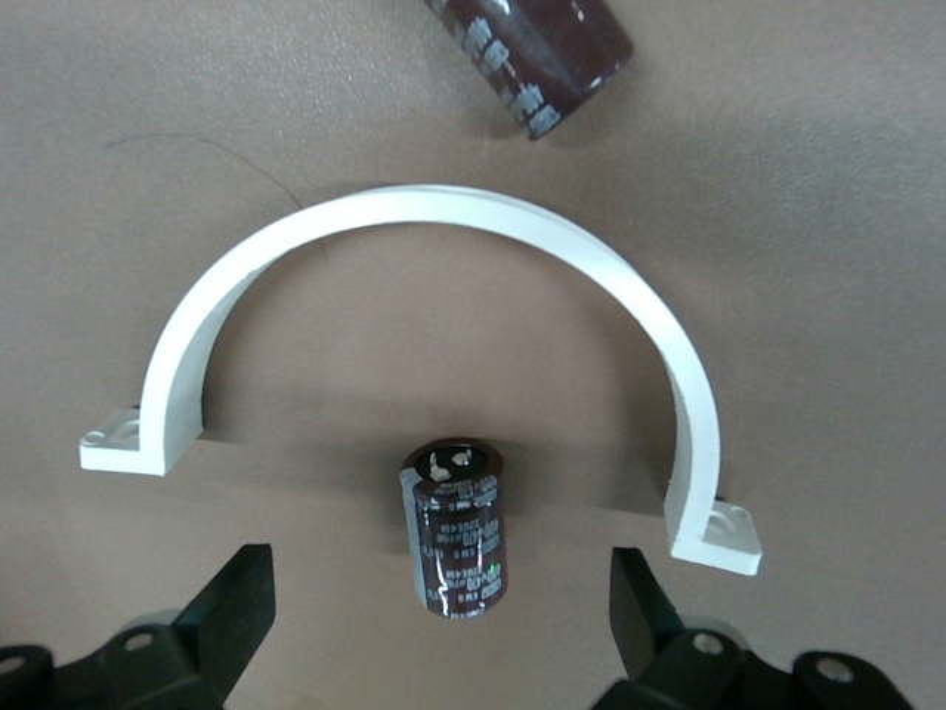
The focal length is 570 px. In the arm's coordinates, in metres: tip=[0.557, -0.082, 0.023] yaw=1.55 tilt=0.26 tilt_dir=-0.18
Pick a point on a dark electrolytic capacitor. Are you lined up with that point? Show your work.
Dark electrolytic capacitor: pixel (457, 540)
Where the gripper would land: (442, 574)
Gap right in the image ≈ 0.004 m
Gap up in the image ≈ 0.012 m
Image right, in the arm's axes = (cos(yaw), sin(yaw)) = (cos(1.55), sin(1.55)) = (0.021, 1.000)
Image up, in the arm's axes = (-sin(yaw), cos(yaw)) = (-1.000, 0.021)
Move = gap right × image right + gap up × image up = 0.004 × (0.021, 1.000) + 0.012 × (-1.000, 0.021) = (-0.012, 0.004) m
Target = tip + move = (0.557, -0.082) + (-0.012, 0.004) = (0.545, -0.078) m
Length of the move = √((-0.012)² + 0.004²) = 0.013 m
Lined up (within 0.02 m)? 0.013 < 0.02, so yes
